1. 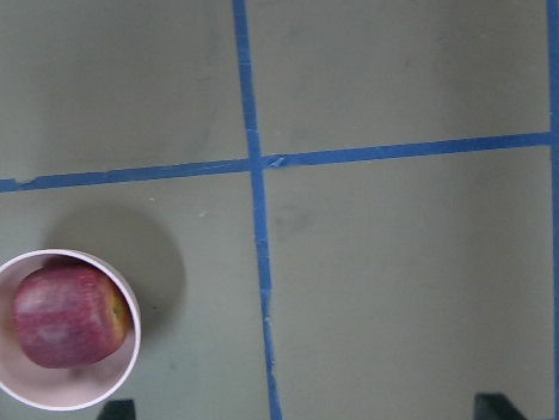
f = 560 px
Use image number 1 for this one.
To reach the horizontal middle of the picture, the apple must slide right.
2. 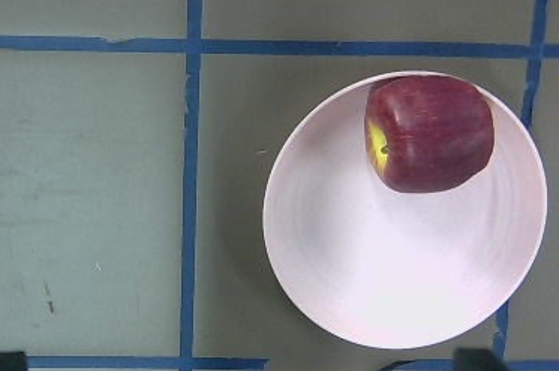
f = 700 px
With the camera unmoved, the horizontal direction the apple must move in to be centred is left.
